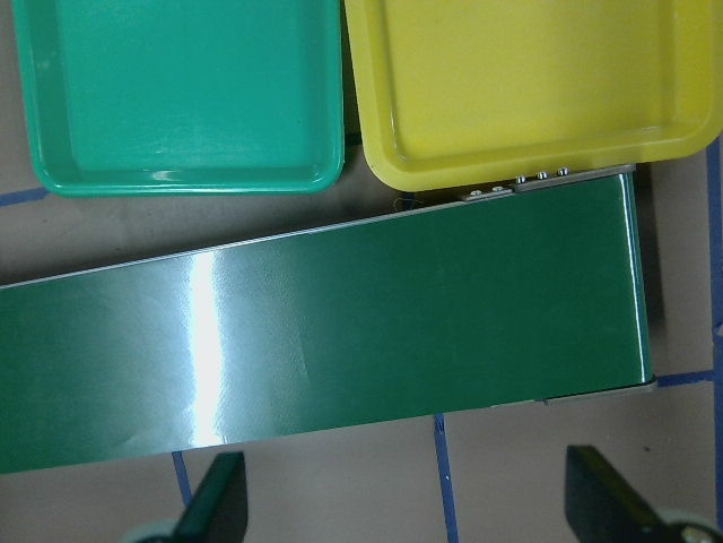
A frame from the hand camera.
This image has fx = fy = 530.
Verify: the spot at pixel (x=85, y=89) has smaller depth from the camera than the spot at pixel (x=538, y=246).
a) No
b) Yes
a) No
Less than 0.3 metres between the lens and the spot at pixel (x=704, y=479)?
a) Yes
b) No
b) No
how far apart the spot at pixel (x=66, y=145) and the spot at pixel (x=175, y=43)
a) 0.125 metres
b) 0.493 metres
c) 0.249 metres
a) 0.125 metres
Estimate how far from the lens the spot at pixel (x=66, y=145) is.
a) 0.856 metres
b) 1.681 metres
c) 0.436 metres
c) 0.436 metres
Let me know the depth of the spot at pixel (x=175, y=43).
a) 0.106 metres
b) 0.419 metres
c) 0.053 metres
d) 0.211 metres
b) 0.419 metres
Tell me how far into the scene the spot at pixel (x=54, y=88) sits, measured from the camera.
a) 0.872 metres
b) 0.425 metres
b) 0.425 metres
